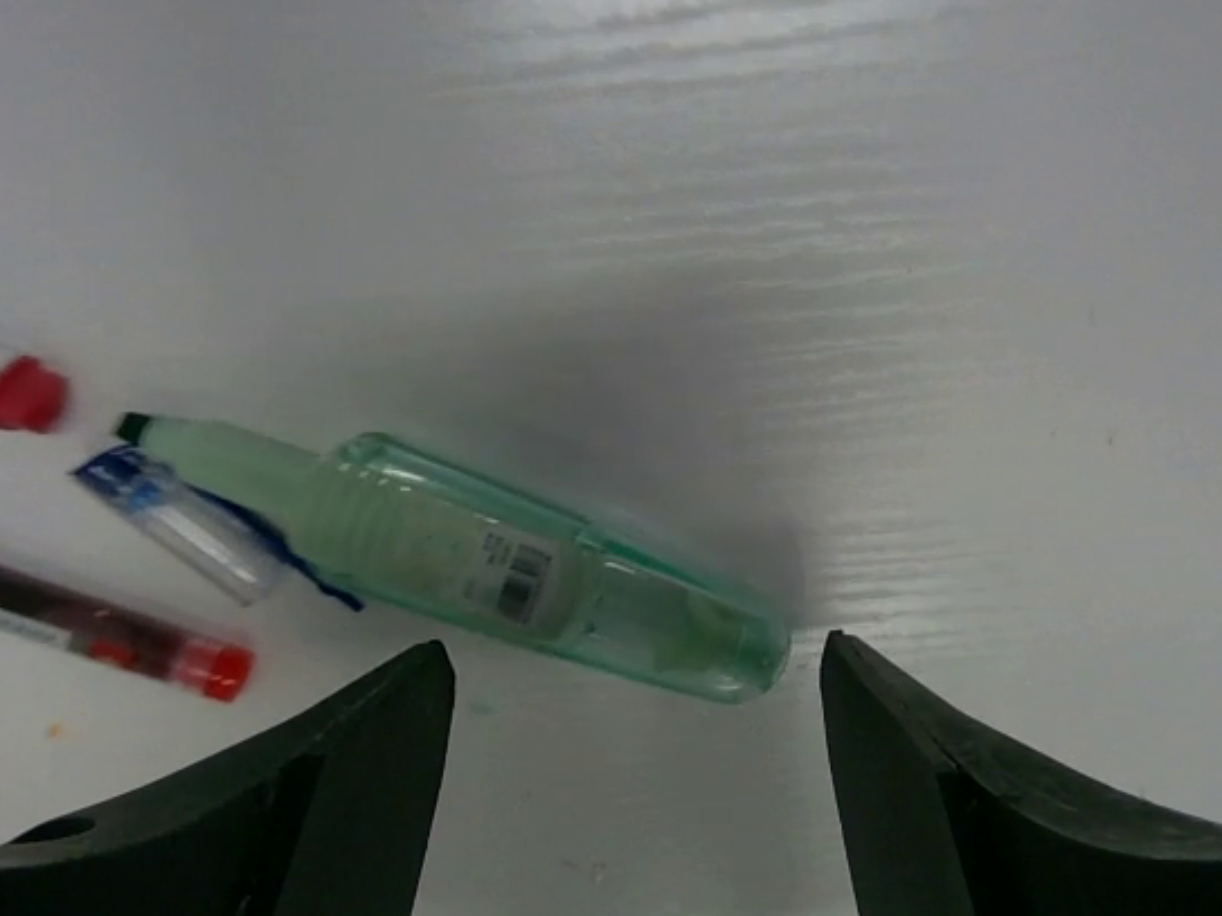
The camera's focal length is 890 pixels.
How long is the translucent green highlighter in actual size?
(1) 2.7 centimeters
(2) 12.1 centimeters
(3) 5.7 centimeters
=> 2
Can you measure the translucent green highlighter at x=399, y=525 to the red-capped white marker at x=3, y=388?
(1) 3.3 centimeters
(2) 13.0 centimeters
(3) 6.6 centimeters
(4) 25.7 centimeters
=> 3
Planning a pinch grasp on the translucent green highlighter: how wide is it?
=> 2.6 centimeters.
